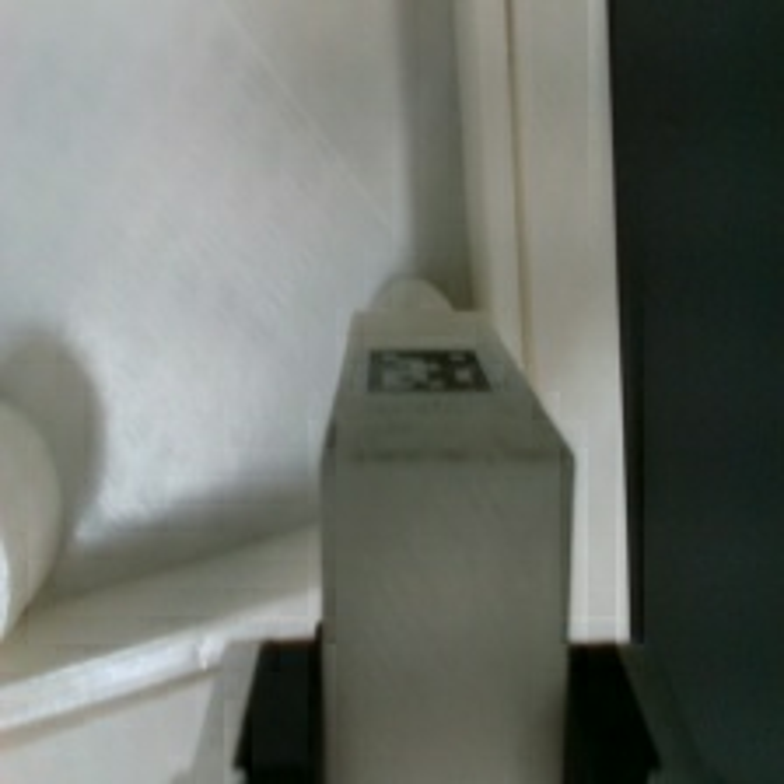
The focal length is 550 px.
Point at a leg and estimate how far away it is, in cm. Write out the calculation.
Pixel: (432, 491)
Edge pixels: (323, 532), (568, 532)
Span in the image = 568 - 323 = 245 px
Actual span ~ 2.9 cm
Depth = focal length * actual span / span in the image = 550 * 2.9 / 245 = 6.5 cm
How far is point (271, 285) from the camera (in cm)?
15.1
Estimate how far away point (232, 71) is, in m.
0.14
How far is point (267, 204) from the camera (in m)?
0.15
